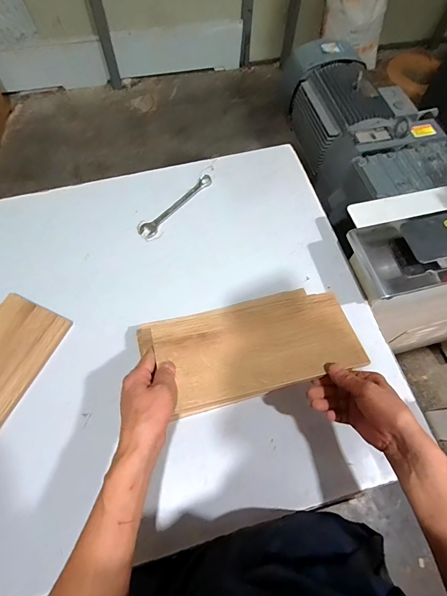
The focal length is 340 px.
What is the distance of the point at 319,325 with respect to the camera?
52.6 centimetres

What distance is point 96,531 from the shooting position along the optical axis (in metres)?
0.343

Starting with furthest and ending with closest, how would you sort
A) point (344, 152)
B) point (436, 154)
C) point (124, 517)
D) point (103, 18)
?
1. point (103, 18)
2. point (344, 152)
3. point (436, 154)
4. point (124, 517)

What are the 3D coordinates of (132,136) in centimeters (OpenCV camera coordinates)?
(-58.8, -104.6, 218.9)

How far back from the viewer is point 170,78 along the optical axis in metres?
2.359

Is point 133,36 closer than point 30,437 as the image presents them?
No

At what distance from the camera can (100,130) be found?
2184 millimetres

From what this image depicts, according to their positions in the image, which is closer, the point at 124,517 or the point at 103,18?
the point at 124,517

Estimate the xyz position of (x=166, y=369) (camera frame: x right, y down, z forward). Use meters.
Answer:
(-0.079, 0.099, 0.468)

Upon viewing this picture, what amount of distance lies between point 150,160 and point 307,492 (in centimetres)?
211.4

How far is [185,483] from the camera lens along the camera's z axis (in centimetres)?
51.0

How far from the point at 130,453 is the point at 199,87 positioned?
2.509m

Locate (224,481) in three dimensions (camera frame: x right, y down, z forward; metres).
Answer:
(0.001, 0.280, 0.516)

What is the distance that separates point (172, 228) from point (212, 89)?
82.21 inches

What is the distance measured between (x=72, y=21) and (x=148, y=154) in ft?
2.904

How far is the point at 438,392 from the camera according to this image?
1.429m

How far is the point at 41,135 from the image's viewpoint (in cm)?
212.6

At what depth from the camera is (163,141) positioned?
7.243 ft

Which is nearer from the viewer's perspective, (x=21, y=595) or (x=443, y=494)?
(x=443, y=494)

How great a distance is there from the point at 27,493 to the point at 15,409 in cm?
12.7

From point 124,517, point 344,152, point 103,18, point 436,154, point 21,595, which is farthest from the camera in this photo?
point 103,18

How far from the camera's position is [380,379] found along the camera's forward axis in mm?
451

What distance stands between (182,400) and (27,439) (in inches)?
11.28
